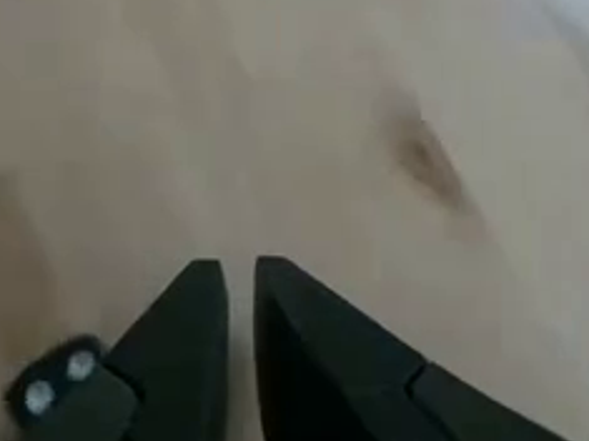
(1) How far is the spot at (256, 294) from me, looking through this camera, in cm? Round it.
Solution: 11
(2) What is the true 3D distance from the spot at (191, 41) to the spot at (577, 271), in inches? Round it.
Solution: 3
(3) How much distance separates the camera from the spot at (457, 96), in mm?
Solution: 140
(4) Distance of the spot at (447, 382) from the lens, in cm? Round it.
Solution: 8
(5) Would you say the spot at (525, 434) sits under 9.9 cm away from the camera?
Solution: yes
